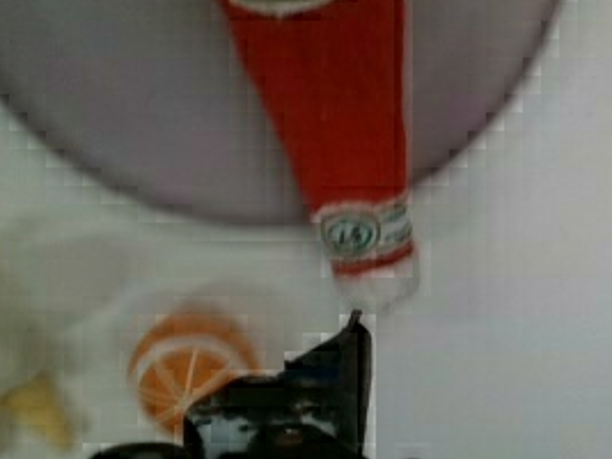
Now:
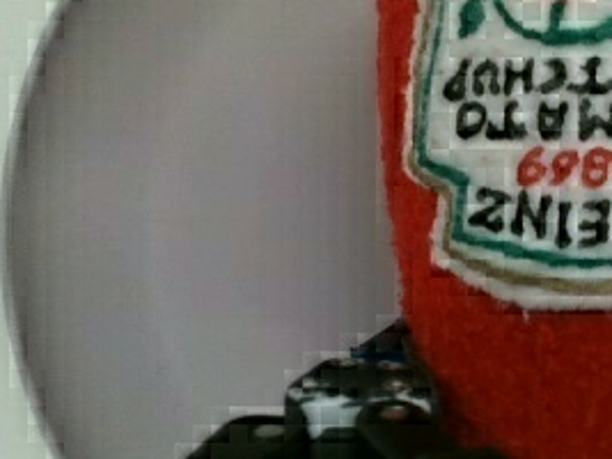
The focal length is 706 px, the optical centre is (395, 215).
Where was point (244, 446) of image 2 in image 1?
on the gripper
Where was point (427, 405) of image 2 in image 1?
on the gripper
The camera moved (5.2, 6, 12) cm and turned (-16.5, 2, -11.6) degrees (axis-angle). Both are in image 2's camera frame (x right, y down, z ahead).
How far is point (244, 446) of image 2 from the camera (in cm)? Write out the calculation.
In image 1: it moves with the camera, so can't triangulate
Depth by eye ≈ 10.0 cm
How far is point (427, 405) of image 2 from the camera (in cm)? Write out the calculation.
In image 1: it moves with the camera, so can't triangulate
Depth by eye ≈ 11.4 cm
